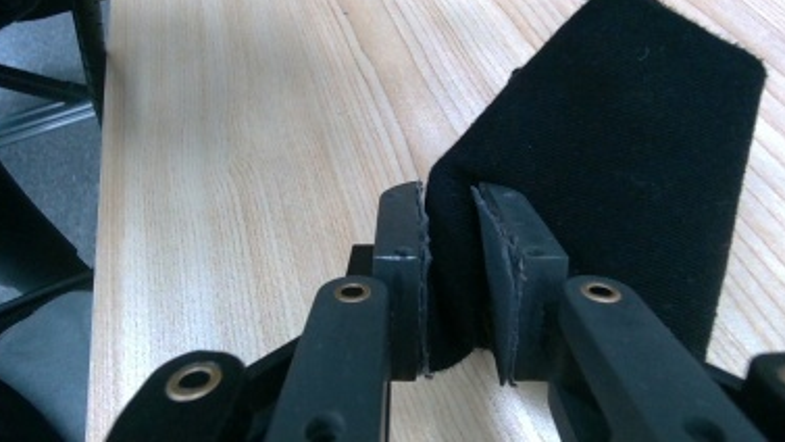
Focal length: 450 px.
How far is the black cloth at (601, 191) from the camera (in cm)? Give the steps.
Physical size ≈ 6.1 cm
Edges: (441, 159), (734, 219)
Apparent size = √((734 - 441)² + (219 - 159)²) = 299 px
Distance from the camera = focal length × physical size / apparent size = 450 × 6.1 / 299 = 9.2 cm
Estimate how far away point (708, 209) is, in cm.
8.9
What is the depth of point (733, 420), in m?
0.046
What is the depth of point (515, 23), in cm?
20.3
